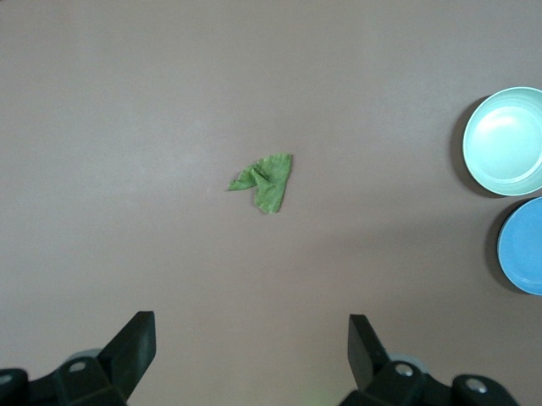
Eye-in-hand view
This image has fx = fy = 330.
Operator: how far away is the spot at pixel (30, 32) from the camera in this shot
1. 60.0 cm
2. 33.4 cm
Robot: 1.
Operator: At what distance from the camera does the spot at pixel (404, 370) appear?
1. 5.4 cm
2. 39.1 cm
3. 10.5 cm
4. 20.2 cm
Robot: 3.
Operator: What's the distance from my viewpoint to the spot at pixel (38, 64)?
1. 60.6 cm
2. 30.4 cm
Robot: 1.
Operator: Give the depth of the spot at pixel (420, 73) relative to the camera.
1. 109.4 cm
2. 195.8 cm
3. 61.2 cm
Robot: 3.
Operator: Give an estimate of the distance between the spot at pixel (152, 39) and the spot at pixel (404, 370).
1. 336.9 cm
2. 67.2 cm
3. 196.8 cm
4. 115.0 cm
Robot: 2.
Operator: distance the spot at pixel (38, 64) and the spot at pixel (420, 73)
1. 175.4 cm
2. 71.4 cm
3. 111.9 cm
4. 45.5 cm
Robot: 2.
Operator: From the viewpoint of this shot, is the spot at pixel (152, 39) under 100 cm away?
1. Yes
2. No
Robot: 1.
Operator: Range to the spot at pixel (423, 293)?
1. 65.8 cm
2. 30.3 cm
3. 13.9 cm
4. 143.3 cm
Robot: 1.
